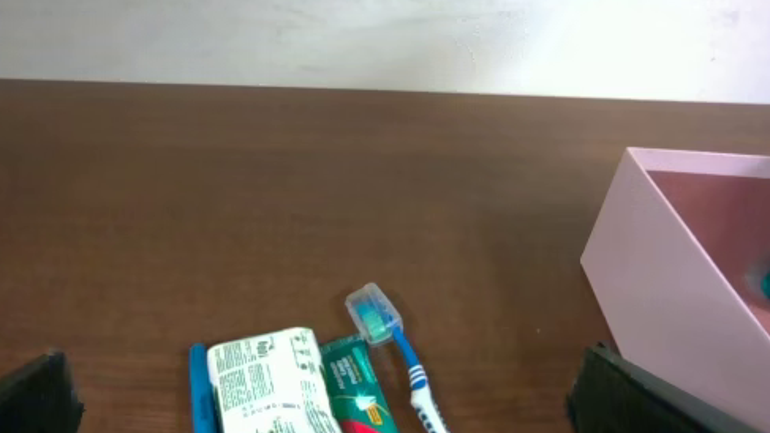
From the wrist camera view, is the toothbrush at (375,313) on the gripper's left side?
No.
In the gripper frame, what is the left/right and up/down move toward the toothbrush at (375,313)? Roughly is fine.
Right: 0.03 m, down: 0.12 m.
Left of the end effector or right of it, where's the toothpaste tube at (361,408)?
Right.
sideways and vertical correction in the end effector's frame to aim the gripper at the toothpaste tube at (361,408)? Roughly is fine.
Right: 0.02 m, down: 0.13 m.
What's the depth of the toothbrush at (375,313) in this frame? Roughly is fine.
0.30 m.
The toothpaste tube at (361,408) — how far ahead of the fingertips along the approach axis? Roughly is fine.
0.11 m.
